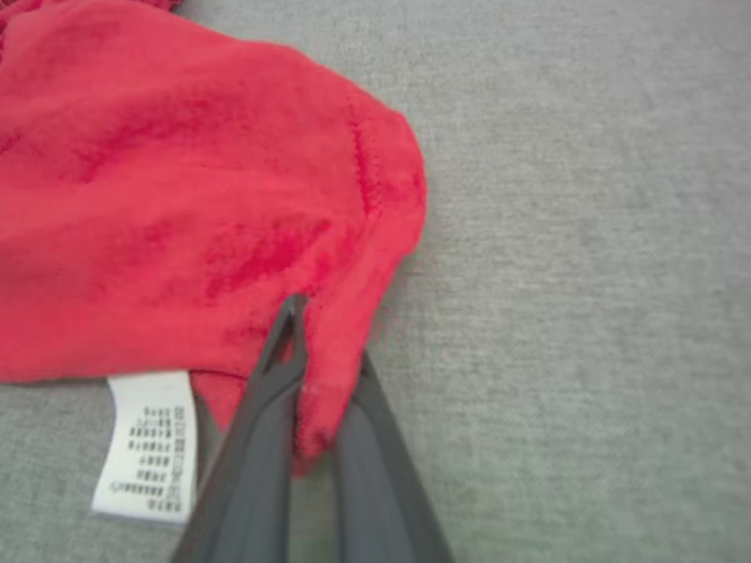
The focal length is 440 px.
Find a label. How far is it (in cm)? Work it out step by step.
Position in the image: (144, 489)
Opposite edges: (140, 519), (160, 373)
Apparent size = sqrt((160 - 140)^2 + (519 - 373)^2) = 147 px
Real size ≈ 3.1 cm
Distance from the camera = focal length * real size / apparent size = 440 * 3.1 / 147 = 9.3 cm
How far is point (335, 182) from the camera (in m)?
0.12
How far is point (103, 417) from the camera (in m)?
0.10
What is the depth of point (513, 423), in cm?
8.8
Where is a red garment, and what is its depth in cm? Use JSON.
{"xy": [69, 173], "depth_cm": 12.2}
